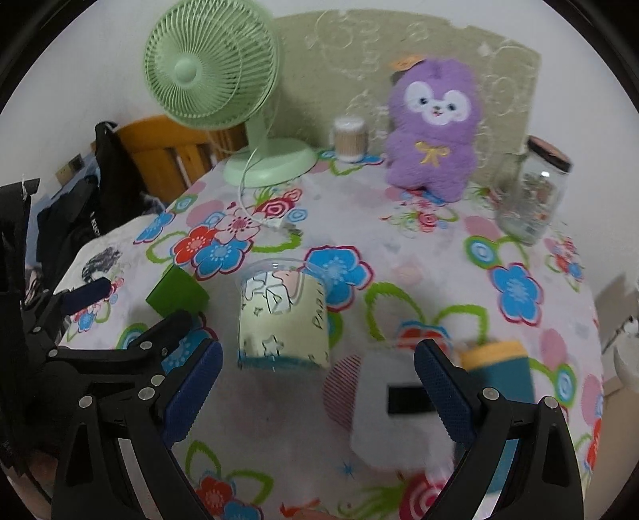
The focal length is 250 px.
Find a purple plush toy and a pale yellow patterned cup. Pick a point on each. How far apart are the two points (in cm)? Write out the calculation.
Purple plush toy: pixel (433, 128), depth ≈ 25.6 cm
Pale yellow patterned cup: pixel (282, 320), depth ≈ 14.7 cm
Difference across the image ≈ 27.9 cm
Depth difference = 25.6 - 14.7 = 10.9 cm
Total distance = √(difference across the image² + depth difference²) = √(27.9² + 10.9²) = 30.0 cm
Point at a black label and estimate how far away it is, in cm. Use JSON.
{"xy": [399, 404], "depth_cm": 11.3}
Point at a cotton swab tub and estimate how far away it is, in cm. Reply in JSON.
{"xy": [350, 138], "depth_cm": 37.0}
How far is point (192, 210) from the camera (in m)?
0.35
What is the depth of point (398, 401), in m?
0.11
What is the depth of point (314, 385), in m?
0.18
